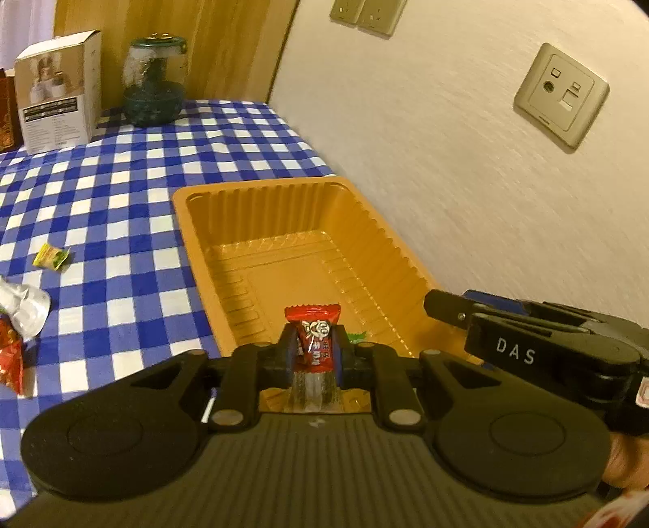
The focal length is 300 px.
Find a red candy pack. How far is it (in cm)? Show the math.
Position in the image: (314, 321)
Edges: (312, 305), (314, 372)
Size in the image = √((314 - 312)² + (372 - 305)²) = 67 px
Physical size ≈ 3.2 cm
Depth = focal length · physical size / size in the image = 300 · 3.2 / 67 = 14.3 cm
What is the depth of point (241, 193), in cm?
30.1
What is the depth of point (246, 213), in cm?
31.6
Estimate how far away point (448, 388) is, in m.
0.069
